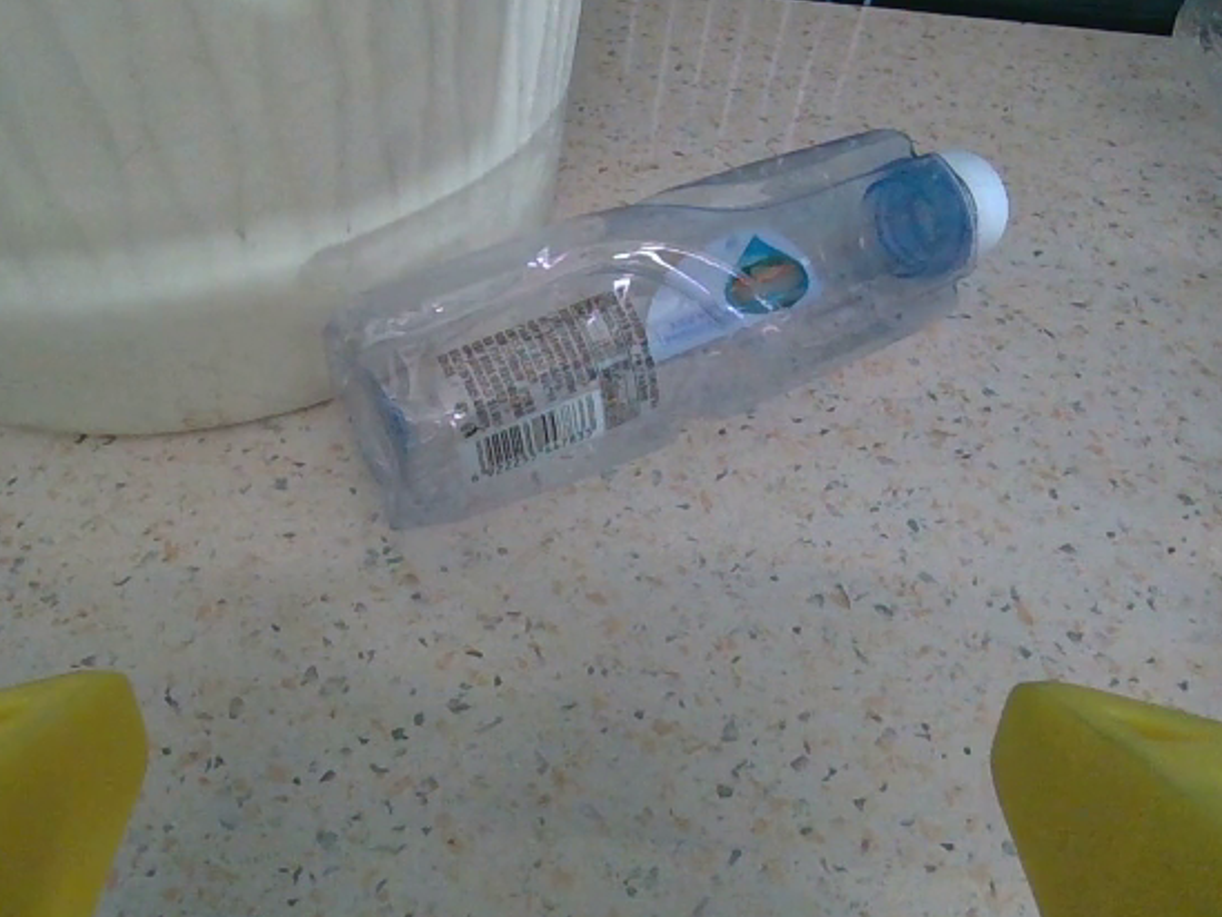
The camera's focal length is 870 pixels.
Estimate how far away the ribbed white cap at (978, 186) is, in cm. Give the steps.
Actual size ~ 2.5 cm
Edge pixels: (965, 153), (999, 240)
Size in the image = sqrt((999 - 965)**2 + (240 - 153)**2) = 93 px
Distance = focal length * actual size / size in the image = 870 * 2.5 / 93 = 23.4 cm
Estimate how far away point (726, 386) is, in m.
0.212
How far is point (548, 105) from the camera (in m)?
0.221
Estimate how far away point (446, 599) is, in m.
0.185
